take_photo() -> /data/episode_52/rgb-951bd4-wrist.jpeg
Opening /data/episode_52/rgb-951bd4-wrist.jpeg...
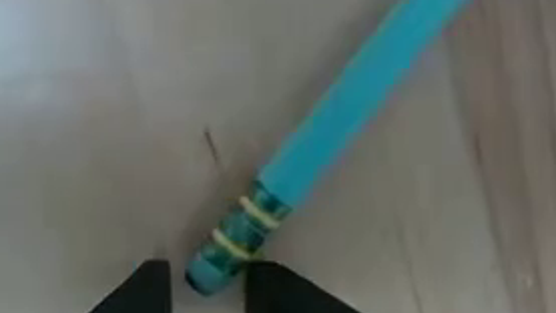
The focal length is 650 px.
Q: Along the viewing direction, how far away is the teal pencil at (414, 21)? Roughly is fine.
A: 0.10 metres
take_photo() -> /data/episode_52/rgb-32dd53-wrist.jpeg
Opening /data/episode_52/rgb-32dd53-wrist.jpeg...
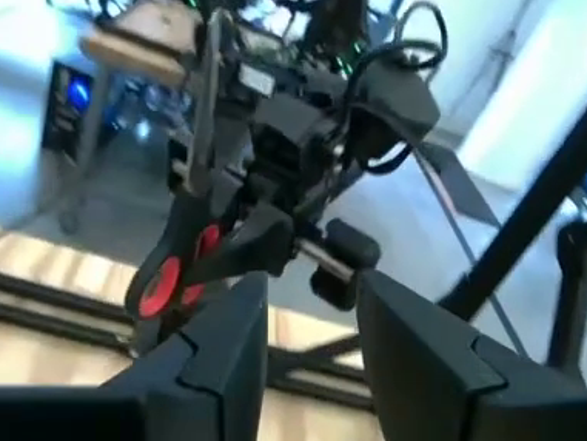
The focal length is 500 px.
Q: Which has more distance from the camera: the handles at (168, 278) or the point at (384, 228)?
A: the point at (384, 228)
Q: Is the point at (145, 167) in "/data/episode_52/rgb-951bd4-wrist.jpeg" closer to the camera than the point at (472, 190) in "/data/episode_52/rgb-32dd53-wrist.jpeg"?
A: yes
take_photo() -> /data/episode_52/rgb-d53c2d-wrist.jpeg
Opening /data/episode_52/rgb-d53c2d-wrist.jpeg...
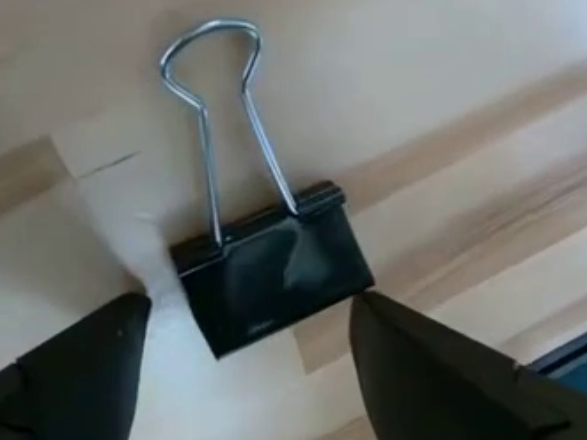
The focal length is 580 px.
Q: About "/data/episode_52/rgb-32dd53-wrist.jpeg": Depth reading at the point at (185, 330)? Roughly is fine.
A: 0.08 metres
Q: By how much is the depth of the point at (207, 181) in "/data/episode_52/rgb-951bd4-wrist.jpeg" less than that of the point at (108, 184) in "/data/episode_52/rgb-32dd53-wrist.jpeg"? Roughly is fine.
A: 2.41 metres
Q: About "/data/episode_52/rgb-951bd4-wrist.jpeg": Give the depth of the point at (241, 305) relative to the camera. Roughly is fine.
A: 0.11 metres
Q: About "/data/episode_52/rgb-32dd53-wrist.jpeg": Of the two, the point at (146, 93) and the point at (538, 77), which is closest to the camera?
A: the point at (146, 93)
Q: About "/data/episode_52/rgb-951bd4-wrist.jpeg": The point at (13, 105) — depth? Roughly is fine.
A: 0.09 metres
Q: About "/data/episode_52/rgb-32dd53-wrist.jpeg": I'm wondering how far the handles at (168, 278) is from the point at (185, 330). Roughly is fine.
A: 0.26 metres
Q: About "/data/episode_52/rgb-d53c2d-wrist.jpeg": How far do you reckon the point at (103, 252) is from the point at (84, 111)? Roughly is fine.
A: 0.02 metres
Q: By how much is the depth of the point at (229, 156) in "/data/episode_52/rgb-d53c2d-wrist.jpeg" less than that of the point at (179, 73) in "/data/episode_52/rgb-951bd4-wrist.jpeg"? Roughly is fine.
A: 0.02 metres
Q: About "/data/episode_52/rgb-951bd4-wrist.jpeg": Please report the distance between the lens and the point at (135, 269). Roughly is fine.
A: 0.10 metres
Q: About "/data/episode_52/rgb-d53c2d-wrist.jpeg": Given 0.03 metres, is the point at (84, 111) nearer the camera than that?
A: no
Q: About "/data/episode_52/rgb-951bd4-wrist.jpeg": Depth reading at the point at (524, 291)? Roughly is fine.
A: 0.12 metres
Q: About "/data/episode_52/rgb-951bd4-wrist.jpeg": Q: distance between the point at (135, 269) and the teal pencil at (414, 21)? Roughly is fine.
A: 0.06 metres
